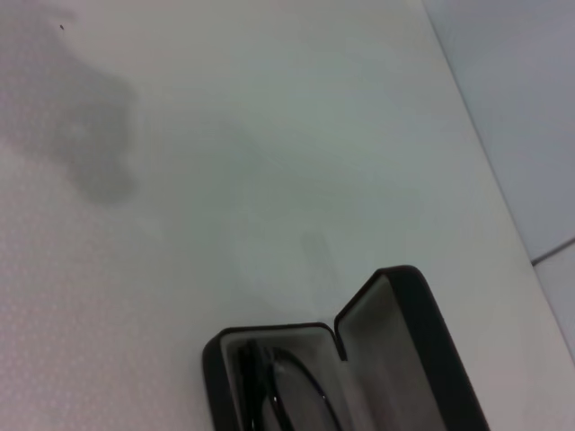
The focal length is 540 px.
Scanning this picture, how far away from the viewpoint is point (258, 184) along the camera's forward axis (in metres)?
0.310

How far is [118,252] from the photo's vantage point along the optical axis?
23.4 centimetres

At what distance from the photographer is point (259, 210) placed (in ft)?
0.984

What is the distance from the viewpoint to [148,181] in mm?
263

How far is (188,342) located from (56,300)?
0.183 feet

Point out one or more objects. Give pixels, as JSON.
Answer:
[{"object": "black glasses case", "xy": [422, 349]}]

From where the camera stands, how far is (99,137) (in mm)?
259

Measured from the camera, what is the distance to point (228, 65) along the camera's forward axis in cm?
34.6

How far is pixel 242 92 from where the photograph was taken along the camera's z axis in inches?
13.45

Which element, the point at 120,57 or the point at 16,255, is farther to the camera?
the point at 120,57

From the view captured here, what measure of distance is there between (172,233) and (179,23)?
150 mm

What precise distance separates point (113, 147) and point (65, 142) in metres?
0.022

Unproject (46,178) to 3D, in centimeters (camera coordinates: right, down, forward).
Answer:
(-10.5, -1.6, 23.2)

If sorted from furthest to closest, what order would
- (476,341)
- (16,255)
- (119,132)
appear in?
(476,341)
(119,132)
(16,255)

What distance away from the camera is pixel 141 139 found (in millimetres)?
274

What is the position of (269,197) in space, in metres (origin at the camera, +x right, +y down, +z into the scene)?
(-0.014, -0.011, 0.311)

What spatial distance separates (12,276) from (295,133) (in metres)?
0.198

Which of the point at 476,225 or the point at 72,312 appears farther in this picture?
the point at 476,225
